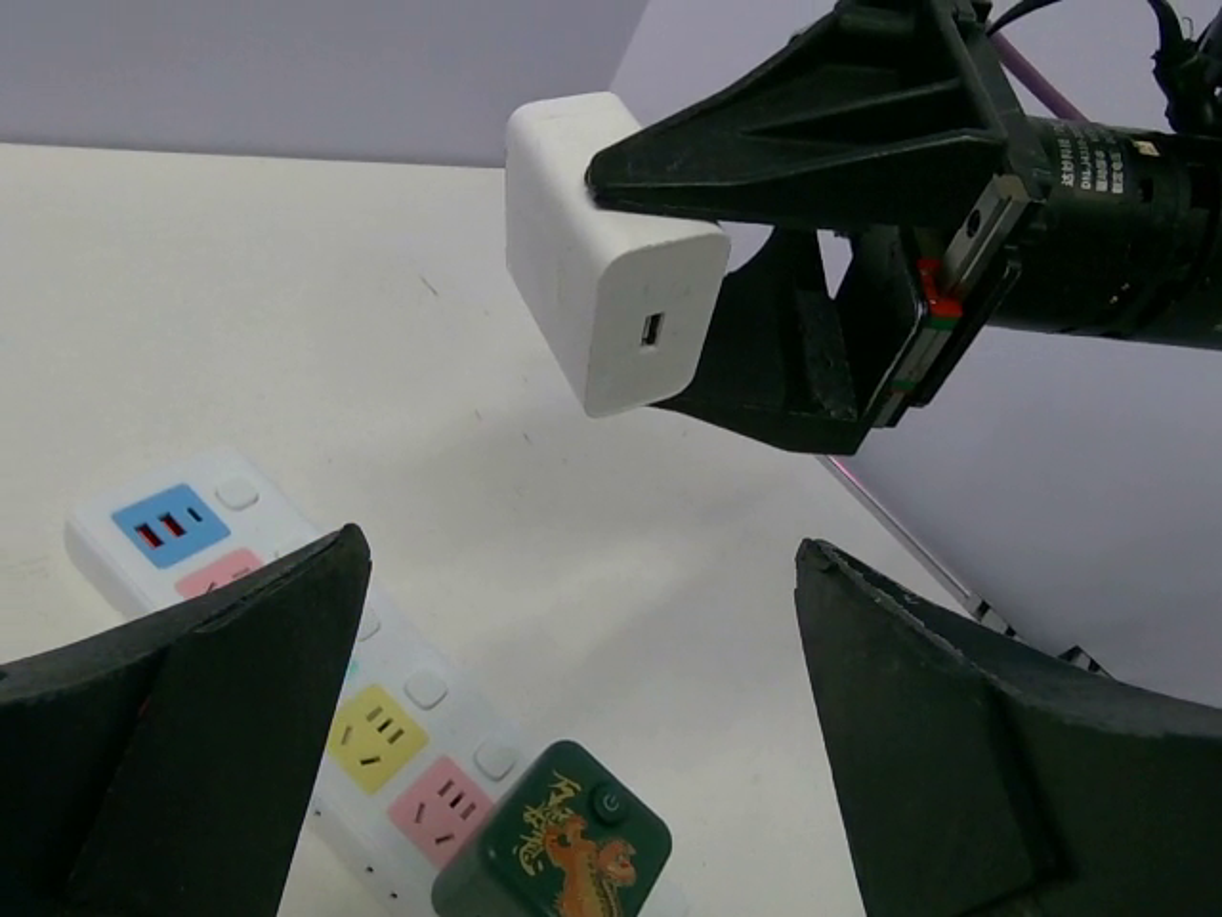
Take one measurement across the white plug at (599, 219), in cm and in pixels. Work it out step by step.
Actual size ~ 7.6 cm
Endpoints: (536, 102), (687, 383)
Size in the image = sqrt((687 - 536)**2 + (383 - 102)**2) = 319 px
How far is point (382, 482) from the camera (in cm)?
42.7
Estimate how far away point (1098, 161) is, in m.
0.187
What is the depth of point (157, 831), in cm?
8.3
